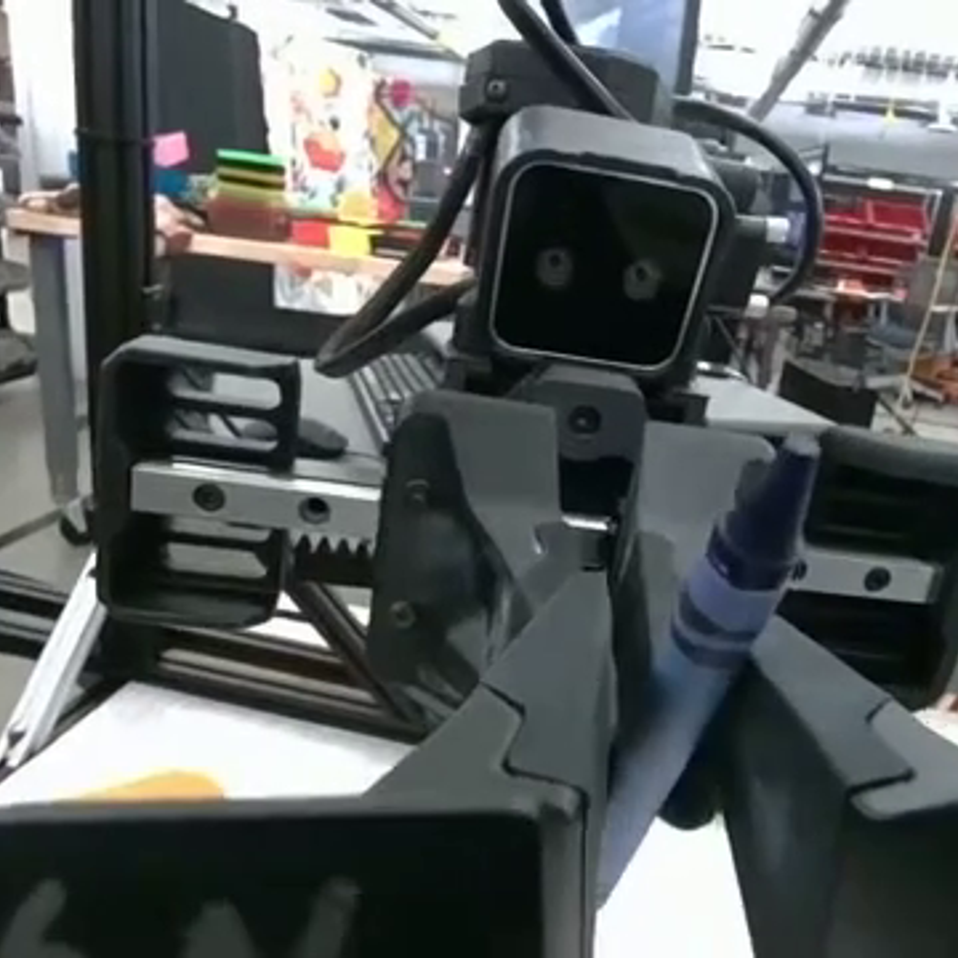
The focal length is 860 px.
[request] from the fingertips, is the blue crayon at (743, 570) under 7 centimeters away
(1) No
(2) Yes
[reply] 2
